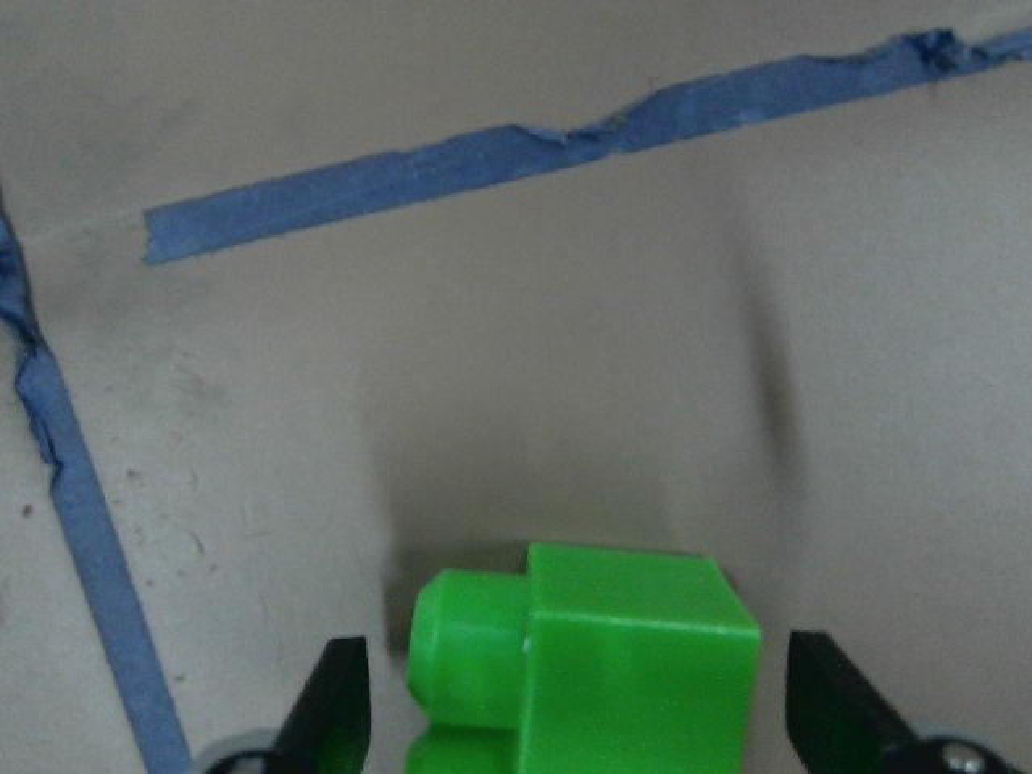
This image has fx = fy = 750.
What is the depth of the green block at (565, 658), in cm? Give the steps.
Physical size ~ 5.9 cm
Edge pixels: (410, 658), (757, 658)
Size in pixels = 757 - 410 = 347 px
Distance = focal length * physical size / size in pixels = 750 * 5.9 / 347 = 12.8 cm
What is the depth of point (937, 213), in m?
0.14
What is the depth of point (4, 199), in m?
0.14
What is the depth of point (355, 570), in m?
0.15
